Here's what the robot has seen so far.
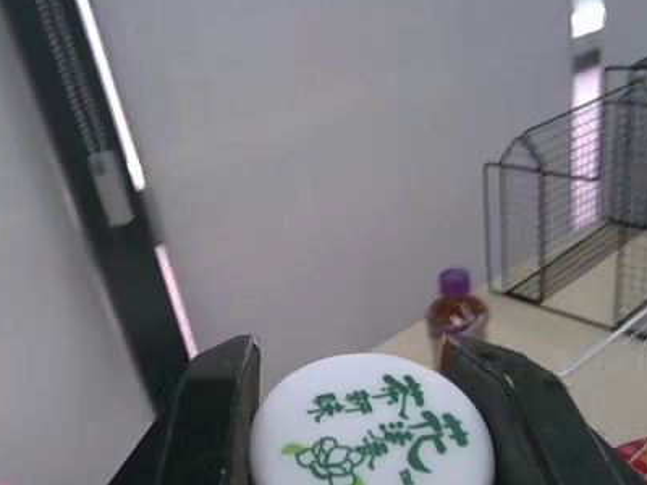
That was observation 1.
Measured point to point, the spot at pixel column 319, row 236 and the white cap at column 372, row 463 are eighty-one centimetres apart.
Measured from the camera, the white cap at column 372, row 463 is seven centimetres away.
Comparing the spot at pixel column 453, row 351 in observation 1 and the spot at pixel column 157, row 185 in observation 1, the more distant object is the spot at pixel column 157, row 185 in observation 1.
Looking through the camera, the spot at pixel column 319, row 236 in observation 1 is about eighty-eight centimetres away.
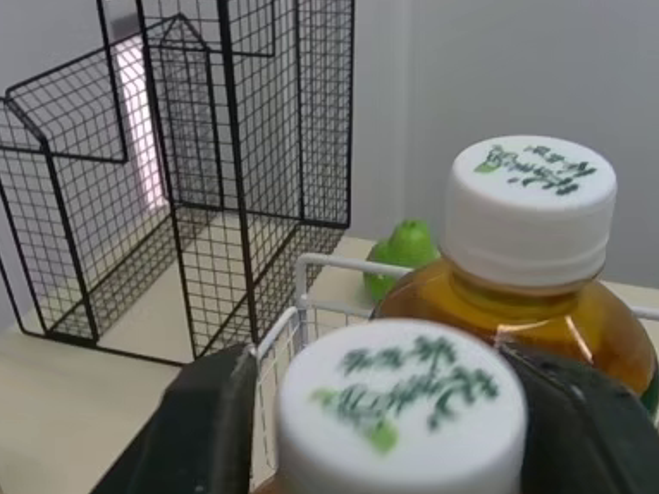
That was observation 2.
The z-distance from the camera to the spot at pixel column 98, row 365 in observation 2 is fifty-four centimetres.
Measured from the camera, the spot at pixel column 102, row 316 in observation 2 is sixty centimetres away.
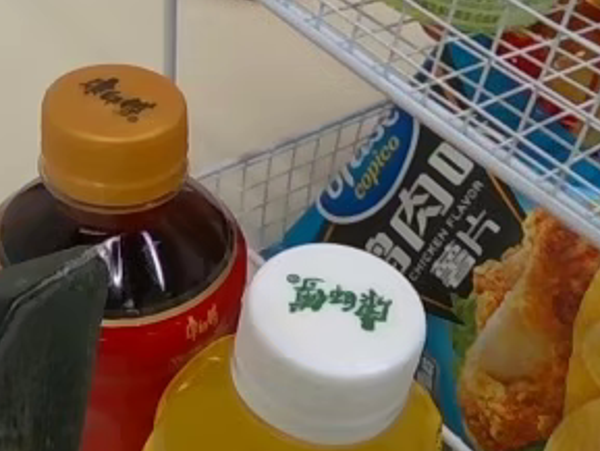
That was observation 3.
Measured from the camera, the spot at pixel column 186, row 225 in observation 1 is seventy-seven centimetres away.
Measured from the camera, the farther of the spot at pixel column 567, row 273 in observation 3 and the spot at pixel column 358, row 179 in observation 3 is the spot at pixel column 358, row 179 in observation 3.
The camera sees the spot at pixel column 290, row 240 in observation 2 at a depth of sixty-eight centimetres.
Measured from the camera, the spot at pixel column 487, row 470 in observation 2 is seven centimetres away.
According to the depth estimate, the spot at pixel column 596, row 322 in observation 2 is twelve centimetres from the camera.
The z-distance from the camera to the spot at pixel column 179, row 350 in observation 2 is fifty-five centimetres.
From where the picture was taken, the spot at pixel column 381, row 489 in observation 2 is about seven centimetres away.
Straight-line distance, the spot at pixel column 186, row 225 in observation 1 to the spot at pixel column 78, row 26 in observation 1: twenty-five centimetres.
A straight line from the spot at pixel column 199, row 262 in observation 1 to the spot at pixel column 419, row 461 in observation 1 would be seventy-three centimetres long.
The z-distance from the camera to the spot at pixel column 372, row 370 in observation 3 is twelve centimetres.
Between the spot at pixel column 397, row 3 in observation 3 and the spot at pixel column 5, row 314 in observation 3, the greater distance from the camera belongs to the spot at pixel column 397, row 3 in observation 3.
